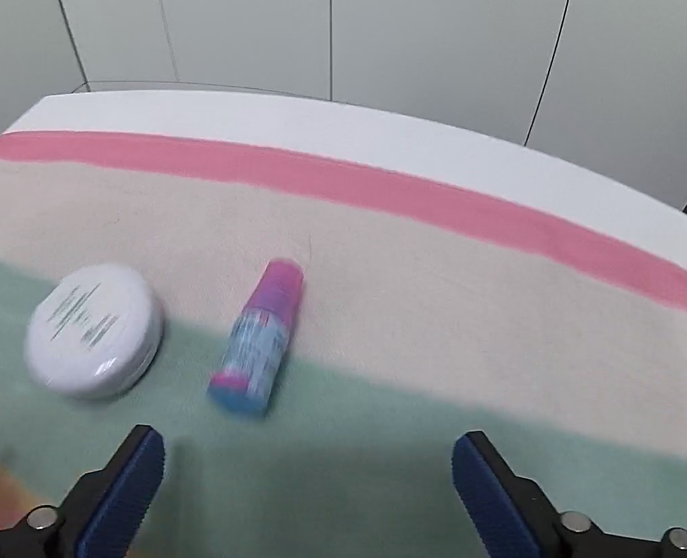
Operator: How far does the camera sit from the towel at [440, 273]?
Robot: 172 mm
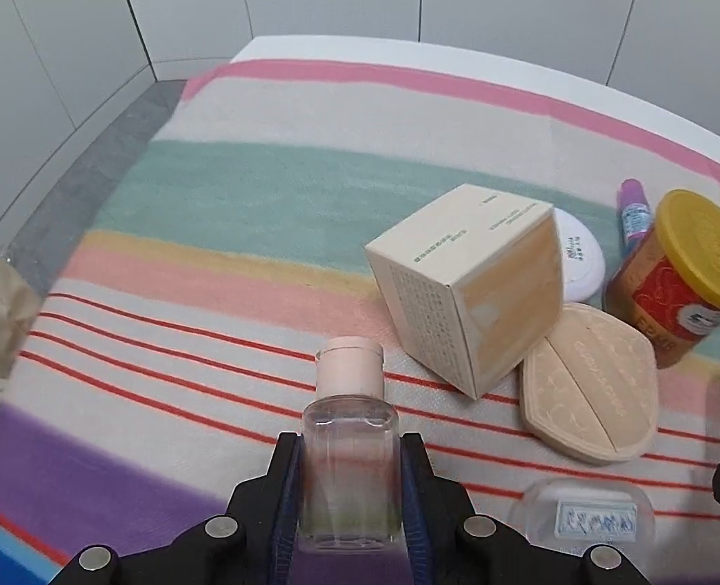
Operator: How far does the camera sit from the yellow-lidded can at [687, 274]?
Robot: 121 mm
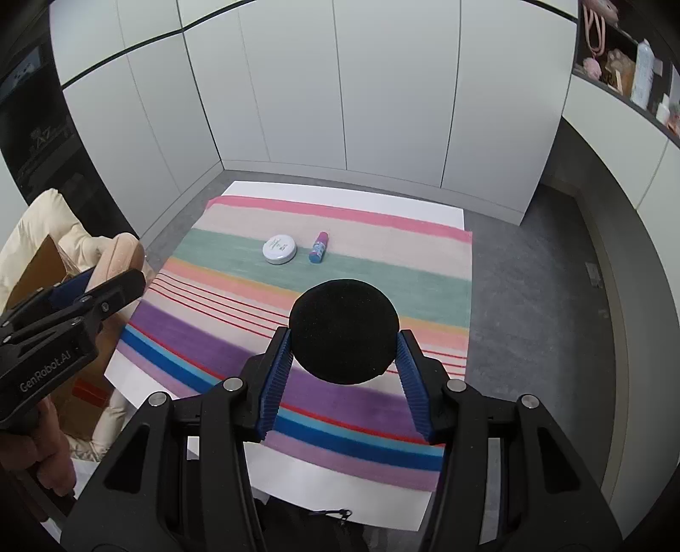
Operator: How far does the camera sit from the white round tin at [279, 249]?
Robot: 420 mm
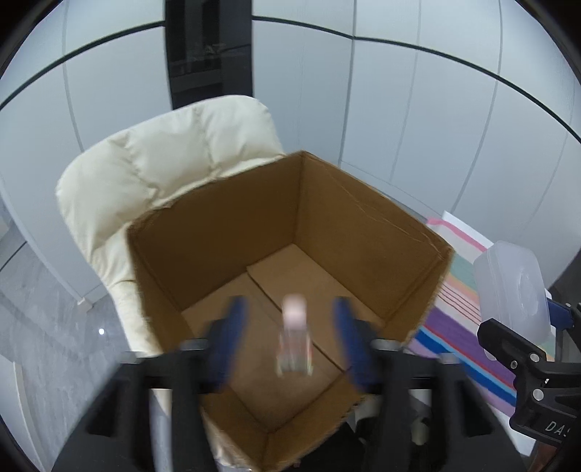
Operator: How far does the camera sit from the spot at pixel [345, 88]?
Robot: 1162 mm
